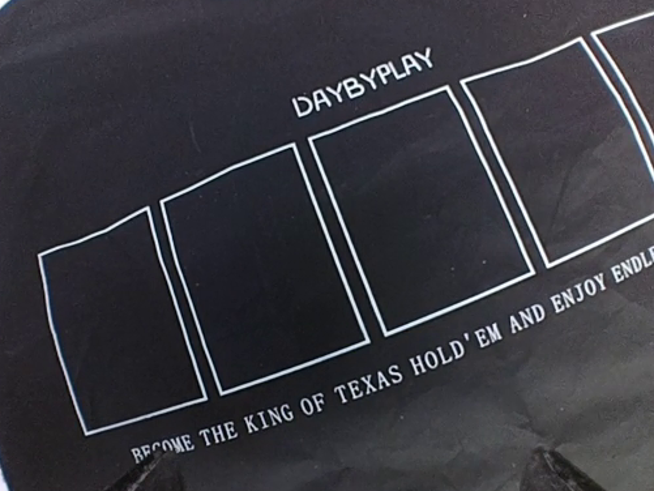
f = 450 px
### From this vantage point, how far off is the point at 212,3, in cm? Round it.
About 23 cm from the camera.

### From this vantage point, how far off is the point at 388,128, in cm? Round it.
About 20 cm from the camera.

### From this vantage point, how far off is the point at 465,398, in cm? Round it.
About 17 cm from the camera.

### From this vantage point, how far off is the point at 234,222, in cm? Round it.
About 20 cm from the camera.

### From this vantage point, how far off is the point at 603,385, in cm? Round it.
About 16 cm from the camera.

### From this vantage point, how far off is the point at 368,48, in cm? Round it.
About 21 cm from the camera.

